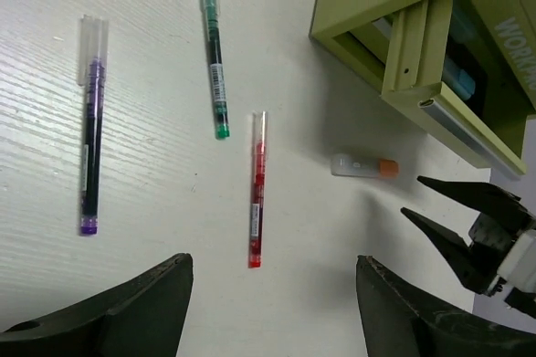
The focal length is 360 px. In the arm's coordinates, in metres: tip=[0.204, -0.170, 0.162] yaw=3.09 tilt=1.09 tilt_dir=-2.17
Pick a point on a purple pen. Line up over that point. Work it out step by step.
Purple pen: pixel (89, 164)
Spot straight below the gripper: (129, 241)
Offset right in the image ≈ -0.029 m
Offset up in the image ≈ 0.051 m
Image right, in the arm's axes = (cos(yaw), sin(yaw)) = (cos(3.09), sin(3.09)) = (-0.999, 0.052)
Image up, in the arm's axes = (-sin(yaw), cos(yaw)) = (-0.052, -0.999)
Move = offset right × image right + offset up × image up = -0.029 × (-0.999, 0.052) + 0.051 × (-0.052, -0.999) = (0.026, -0.052) m
New position = tip + move = (0.204, -0.170) + (0.026, -0.052) = (0.230, -0.222) m
Length of the move = √(0.026² + (-0.052)²) = 0.058 m
Lined up already (within 0.02 m)? 0.058 ≥ 0.02, so no
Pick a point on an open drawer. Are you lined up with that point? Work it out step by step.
Open drawer: pixel (457, 82)
Spot straight below the gripper: (129, 241)
Offset right in the image ≈ 0.301 m
Offset up in the image ≈ 0.161 m
Image right, in the arm's axes = (cos(yaw), sin(yaw)) = (cos(3.09), sin(3.09)) = (-0.999, 0.052)
Image up, in the arm's axes = (-sin(yaw), cos(yaw)) = (-0.052, -0.999)
Move = offset right × image right + offset up × image up = 0.301 × (-0.999, 0.052) + 0.161 × (-0.052, -0.999) = (-0.309, -0.145) m
New position = tip + move = (0.204, -0.170) + (-0.309, -0.145) = (-0.105, -0.315) m
Length of the move = √((-0.309)² + (-0.145)²) = 0.341 m
Lined up (within 0.02 m)? 0.341 ≥ 0.02, so no
